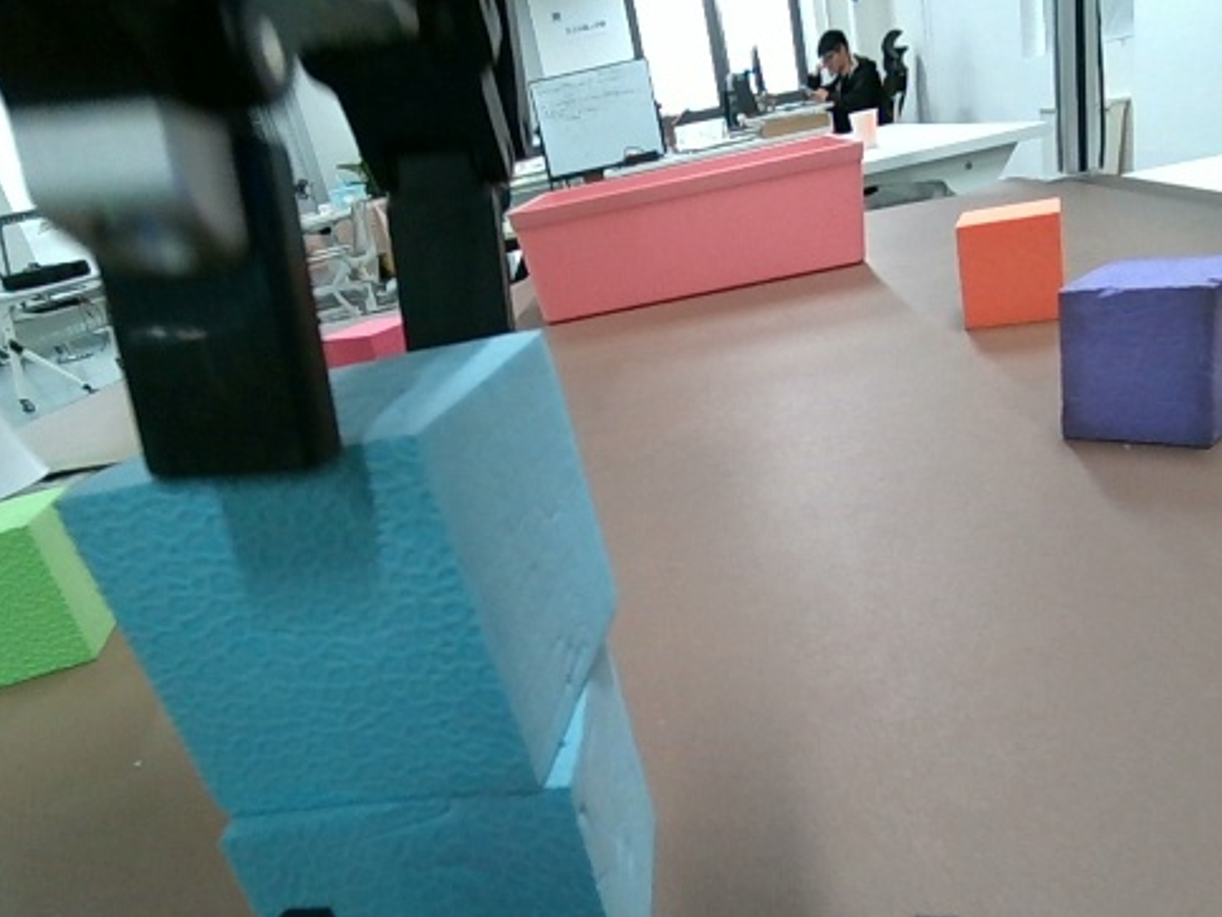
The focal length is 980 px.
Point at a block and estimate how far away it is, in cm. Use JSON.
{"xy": [1160, 334], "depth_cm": 36.4}
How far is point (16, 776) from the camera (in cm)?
31.8
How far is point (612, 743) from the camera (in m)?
0.193
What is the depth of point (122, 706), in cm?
35.1
